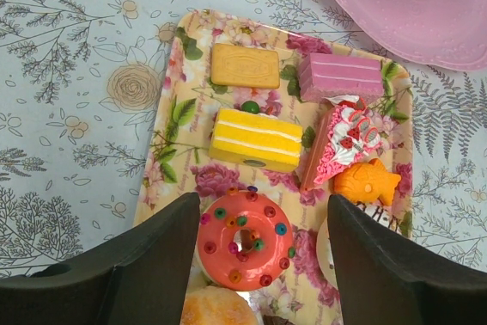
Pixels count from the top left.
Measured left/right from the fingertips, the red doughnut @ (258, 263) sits 0.5 centimetres left.
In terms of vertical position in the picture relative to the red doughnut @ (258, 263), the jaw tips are further up.
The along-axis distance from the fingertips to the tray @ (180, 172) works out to 8.5 centimetres.
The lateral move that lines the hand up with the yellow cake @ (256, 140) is 0.8 centimetres left.
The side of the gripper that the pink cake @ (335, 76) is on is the right.
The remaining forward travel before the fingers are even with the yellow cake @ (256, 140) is 9.6 centimetres.
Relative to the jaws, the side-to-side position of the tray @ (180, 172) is 6.4 centimetres left.
